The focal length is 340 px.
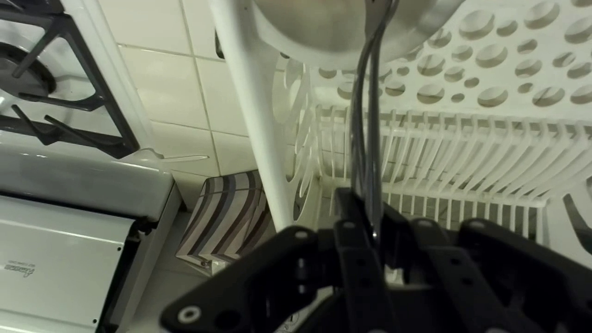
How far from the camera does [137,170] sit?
21.90 inches

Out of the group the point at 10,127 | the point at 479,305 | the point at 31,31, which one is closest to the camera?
the point at 479,305

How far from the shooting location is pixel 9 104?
0.478 meters

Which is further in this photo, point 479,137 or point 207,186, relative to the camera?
point 207,186

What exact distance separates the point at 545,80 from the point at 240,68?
260 millimetres

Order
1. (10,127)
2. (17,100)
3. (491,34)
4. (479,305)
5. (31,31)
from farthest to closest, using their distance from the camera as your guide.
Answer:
(10,127)
(17,100)
(31,31)
(491,34)
(479,305)

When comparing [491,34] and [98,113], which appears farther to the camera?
[98,113]

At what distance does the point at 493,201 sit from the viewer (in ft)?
1.340

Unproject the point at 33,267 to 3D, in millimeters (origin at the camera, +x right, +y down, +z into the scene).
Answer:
(-352, 131, 451)

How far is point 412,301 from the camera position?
0.297ft

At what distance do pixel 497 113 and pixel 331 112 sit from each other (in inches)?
6.23

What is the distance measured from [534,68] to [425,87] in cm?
8.6

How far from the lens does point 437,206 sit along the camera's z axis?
0.438m

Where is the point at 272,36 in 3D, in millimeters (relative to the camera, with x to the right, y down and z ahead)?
(-14, -72, 183)

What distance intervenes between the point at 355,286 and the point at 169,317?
0.152 feet

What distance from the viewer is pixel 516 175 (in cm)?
35.4

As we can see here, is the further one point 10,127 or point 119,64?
point 10,127

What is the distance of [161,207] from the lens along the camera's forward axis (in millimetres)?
545

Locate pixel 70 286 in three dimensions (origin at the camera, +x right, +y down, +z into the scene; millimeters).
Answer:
(-299, 155, 446)

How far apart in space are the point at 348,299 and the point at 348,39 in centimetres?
14.6

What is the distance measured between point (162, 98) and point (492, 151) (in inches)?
14.59

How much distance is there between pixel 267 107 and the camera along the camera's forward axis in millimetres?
230

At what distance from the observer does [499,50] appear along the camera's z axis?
278 mm
